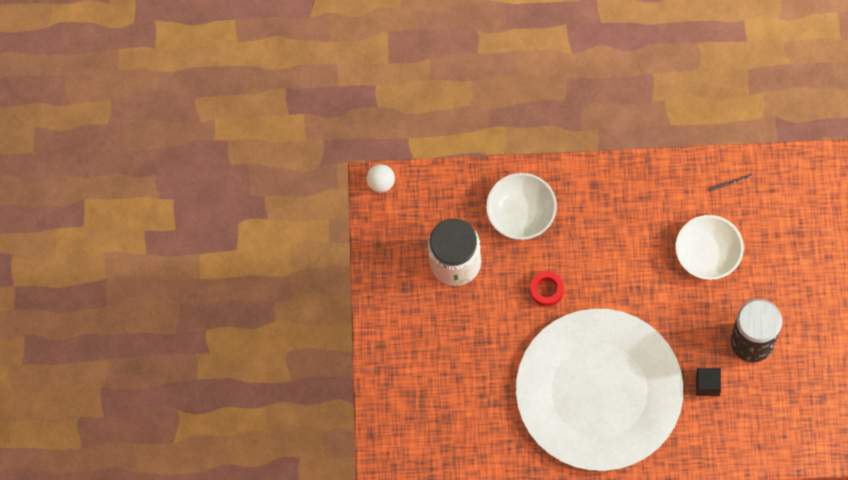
[INFO] the bowl at (521,206) distance to camera: 3.66 m
[INFO] the spot at (154,332) observed depth: 4.55 m
[INFO] the jar at (454,252) to the can at (756,330) dist: 0.46 m
[INFO] the spot at (297,21) distance from the bowl at (521,206): 1.21 m
[INFO] the spot at (639,421) to the spot at (763,314) straight line: 0.25 m
[INFO] range to the jar at (454,252): 3.53 m
[INFO] the spot at (491,418) camera depth: 3.56 m
[INFO] the can at (756,330) distance to camera: 3.46 m
